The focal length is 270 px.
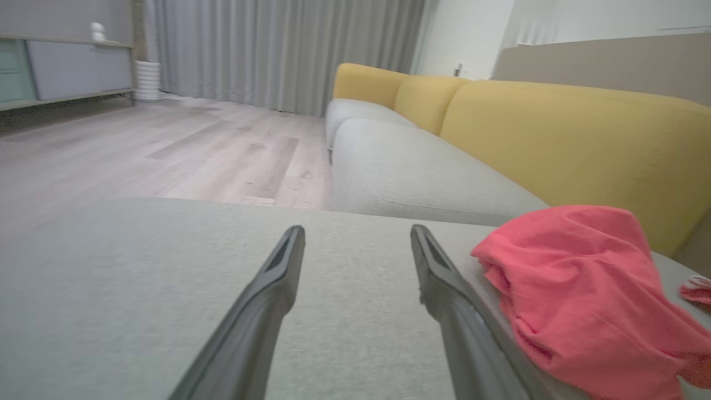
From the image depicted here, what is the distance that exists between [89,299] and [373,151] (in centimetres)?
77.3

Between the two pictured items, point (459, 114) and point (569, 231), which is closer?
point (569, 231)

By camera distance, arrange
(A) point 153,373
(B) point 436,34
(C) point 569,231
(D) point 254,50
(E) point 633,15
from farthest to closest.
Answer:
(D) point 254,50 → (B) point 436,34 → (E) point 633,15 → (C) point 569,231 → (A) point 153,373

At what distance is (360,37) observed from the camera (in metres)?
3.222

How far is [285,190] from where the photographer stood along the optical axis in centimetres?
133.9

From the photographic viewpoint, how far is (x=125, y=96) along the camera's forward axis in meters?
2.484

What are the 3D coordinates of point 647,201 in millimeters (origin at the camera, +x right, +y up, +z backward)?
(693, 25, -609)

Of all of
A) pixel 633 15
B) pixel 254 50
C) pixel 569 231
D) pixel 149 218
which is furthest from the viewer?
pixel 254 50

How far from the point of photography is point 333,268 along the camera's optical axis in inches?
11.12

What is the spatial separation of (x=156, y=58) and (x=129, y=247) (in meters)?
3.804

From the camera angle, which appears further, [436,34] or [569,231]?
[436,34]

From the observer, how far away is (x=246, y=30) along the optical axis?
3080mm

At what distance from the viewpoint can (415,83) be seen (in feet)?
7.164

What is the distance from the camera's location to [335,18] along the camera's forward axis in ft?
10.197

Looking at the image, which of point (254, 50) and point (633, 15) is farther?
point (254, 50)

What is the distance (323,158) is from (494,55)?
1305 millimetres

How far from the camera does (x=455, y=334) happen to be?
70 millimetres

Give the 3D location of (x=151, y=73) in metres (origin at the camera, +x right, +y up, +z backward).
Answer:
(-1.956, 1.332, -2.525)

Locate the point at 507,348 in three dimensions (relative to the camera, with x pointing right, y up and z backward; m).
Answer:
(0.035, -0.031, -0.060)

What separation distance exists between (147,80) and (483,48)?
295.8 centimetres

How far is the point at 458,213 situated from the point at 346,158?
0.494m

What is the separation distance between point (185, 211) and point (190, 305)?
195mm

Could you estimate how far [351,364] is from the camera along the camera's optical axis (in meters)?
0.192
